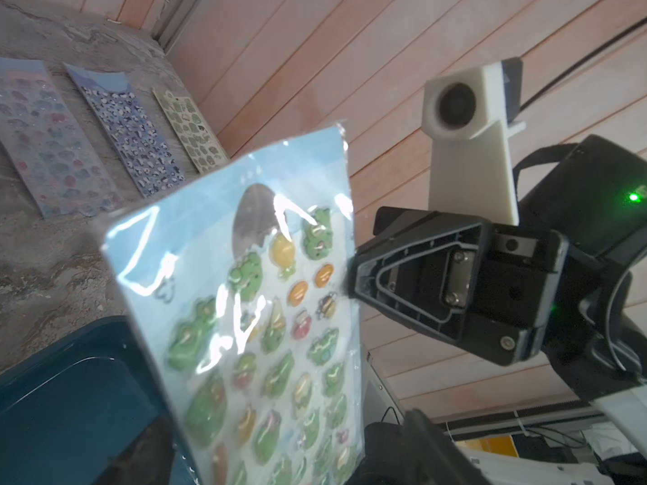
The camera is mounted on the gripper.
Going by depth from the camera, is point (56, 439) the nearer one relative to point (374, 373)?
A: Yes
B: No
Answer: A
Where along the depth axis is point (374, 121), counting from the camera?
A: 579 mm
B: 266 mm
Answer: A
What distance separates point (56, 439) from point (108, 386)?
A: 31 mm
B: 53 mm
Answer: B
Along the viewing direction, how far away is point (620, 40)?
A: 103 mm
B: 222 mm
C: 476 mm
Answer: C
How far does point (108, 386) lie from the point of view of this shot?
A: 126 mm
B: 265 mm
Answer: B
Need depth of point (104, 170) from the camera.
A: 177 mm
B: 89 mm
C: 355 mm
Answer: C
